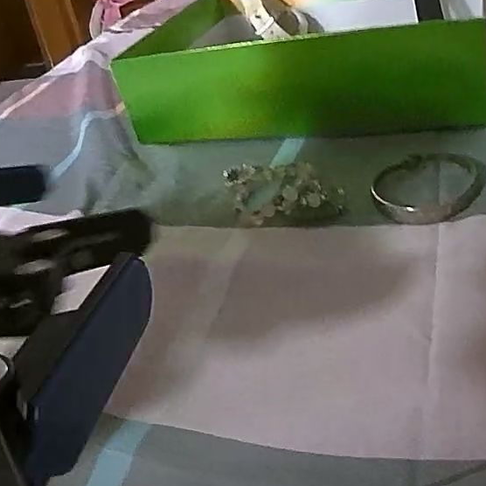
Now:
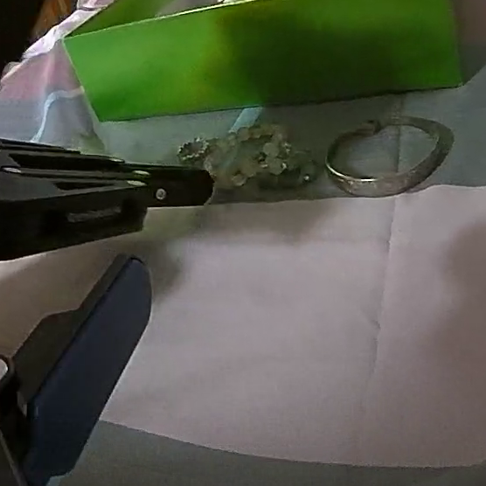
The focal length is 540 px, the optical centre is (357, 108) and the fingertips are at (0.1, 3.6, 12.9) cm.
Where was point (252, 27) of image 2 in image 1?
[292, 63]
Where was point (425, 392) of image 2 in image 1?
[474, 393]
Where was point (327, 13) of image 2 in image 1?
[366, 53]
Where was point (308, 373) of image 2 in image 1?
[368, 380]
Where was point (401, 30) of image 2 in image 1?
[438, 71]
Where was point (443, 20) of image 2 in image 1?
[478, 64]
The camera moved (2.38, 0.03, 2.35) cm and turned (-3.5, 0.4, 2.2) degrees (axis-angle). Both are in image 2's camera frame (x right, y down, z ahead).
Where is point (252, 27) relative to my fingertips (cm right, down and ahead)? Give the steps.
Same point in image 1: (292, 63)
Lens distortion: too large to triangulate
Depth by eye ≈ 31.6 cm
Right of the camera ≈ -6.3 cm
Down from the camera ≈ -4.9 cm
Offset = (right, down, depth) − fingertips = (-6.3, -4.9, 31.6) − (0.1, 3.6, 12.9) = (-6.4, -8.5, 18.7) cm
Would the fingertips close on that exact spot? no
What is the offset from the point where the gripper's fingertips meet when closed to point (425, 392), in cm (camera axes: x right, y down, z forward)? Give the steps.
Same point in image 1: (474, 393)
Lens distortion: too large to triangulate
Depth by eye ≈ 15.8 cm
Right of the camera ≈ 2.2 cm
Down from the camera ≈ 9.3 cm
Offset = (right, down, depth) − fingertips = (2.2, 9.3, 15.8) − (0.1, 3.6, 12.9) = (2.1, 5.7, 2.9) cm
Would the fingertips close on that exact spot? no
